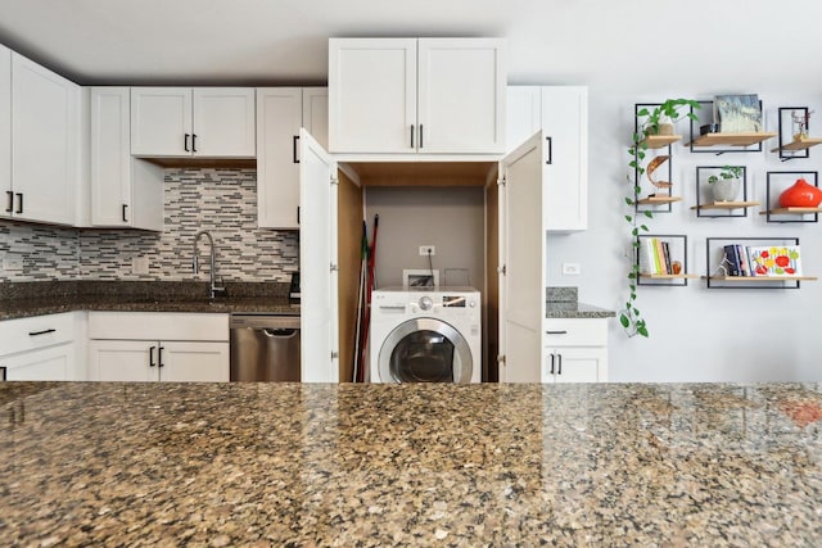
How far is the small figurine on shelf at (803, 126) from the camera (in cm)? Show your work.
Edges: (799, 109), (801, 140)
True span ~ 22.4 cm
Span in the image = sqrt((801 - 799)**2 + (140 - 109)**2) = 31 px
Focal length ~ 450 px
Distance = focal length * true span / span in the image = 450 * 22.4 / 31 = 325.2 cm
